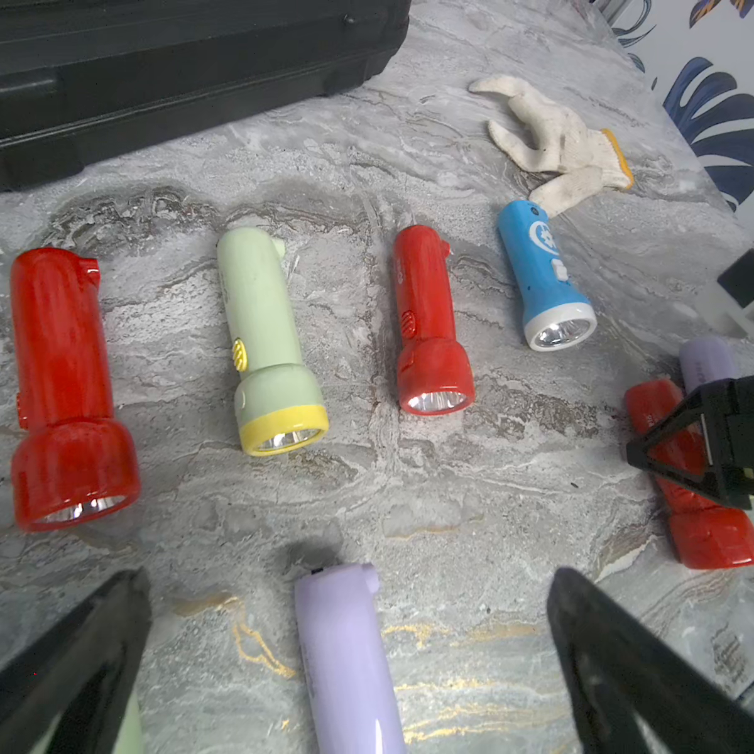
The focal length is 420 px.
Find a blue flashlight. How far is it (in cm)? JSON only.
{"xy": [557, 320], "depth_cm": 29.3}
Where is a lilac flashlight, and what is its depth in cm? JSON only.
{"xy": [355, 715], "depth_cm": 18.0}
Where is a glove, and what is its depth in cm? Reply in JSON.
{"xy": [582, 152], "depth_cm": 42.2}
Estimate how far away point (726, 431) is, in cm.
25.1
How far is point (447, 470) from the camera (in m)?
0.266
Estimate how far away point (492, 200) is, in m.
0.380
